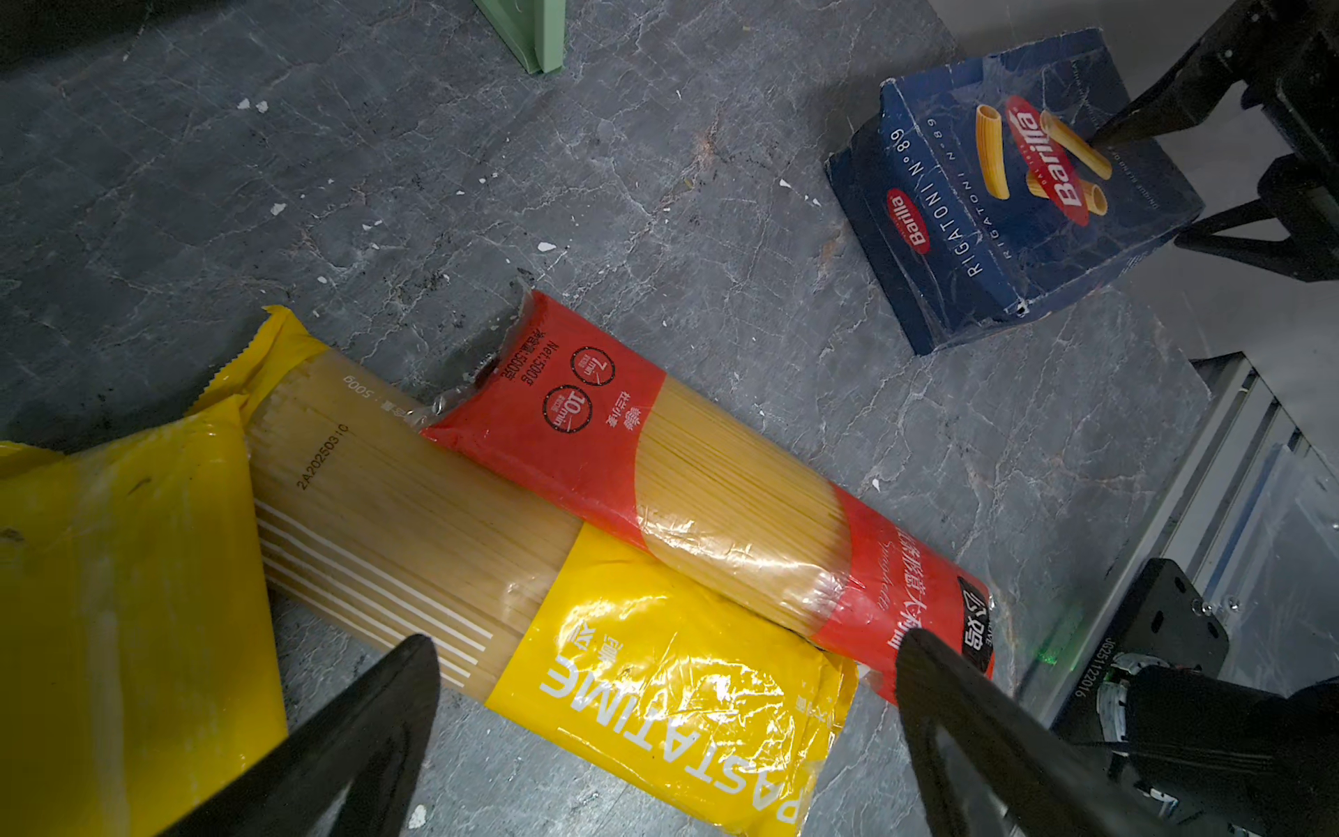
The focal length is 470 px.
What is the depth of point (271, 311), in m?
0.19
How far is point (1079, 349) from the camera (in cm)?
35.0
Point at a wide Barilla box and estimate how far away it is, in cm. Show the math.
Pixel: (1001, 219)
Edge pixels: (951, 65), (1071, 304)
Apparent size = √((1071 − 951)² + (304 − 65)²) = 267 px
True size ≈ 14.8 cm
Distance from the camera = focal length × true size ÷ apparent size = 470 × 14.8 ÷ 267 = 26.1 cm
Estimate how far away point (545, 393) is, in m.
0.20
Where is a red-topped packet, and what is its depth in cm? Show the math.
Pixel: (555, 413)
Edge pixels: (532, 491), (612, 338)
Apparent size = √((612 − 532)² + (491 − 338)²) = 173 px
True size ≈ 7.8 cm
Distance from the camera = focal length × true size ÷ apparent size = 470 × 7.8 ÷ 173 = 21.2 cm
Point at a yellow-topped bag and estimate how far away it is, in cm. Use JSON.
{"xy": [588, 640], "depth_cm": 19.3}
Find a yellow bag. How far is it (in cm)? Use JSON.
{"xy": [141, 704], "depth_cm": 14.8}
